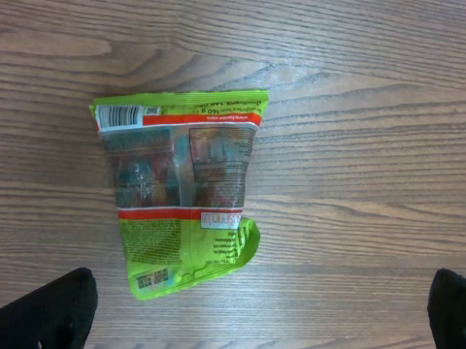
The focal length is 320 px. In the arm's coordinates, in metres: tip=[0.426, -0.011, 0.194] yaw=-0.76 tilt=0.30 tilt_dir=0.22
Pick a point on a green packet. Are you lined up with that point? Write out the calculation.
Green packet: at (177, 136)
Spot straight below the gripper: (222, 179)
Error right in the image ~ -0.034 m
Error up in the image ~ 0.031 m
Image right, in the arm's axes = (cos(yaw), sin(yaw)) = (cos(-0.76), sin(-0.76)) = (0.725, -0.689)
Image up, in the arm's axes = (-sin(yaw), cos(yaw)) = (0.689, 0.725)
Move = error right * image right + error up * image up = -0.034 * (0.725, -0.689) + 0.031 * (0.689, 0.725) = (-0.003, 0.046) m
Target = tip + move = (0.426, -0.011) + (-0.003, 0.046) = (0.423, 0.035) m
Distance to move = sqrt((-0.003)**2 + 0.046**2) = 0.046 m
Lined up (within 0.02 m)? 0.046 >= 0.02, so no
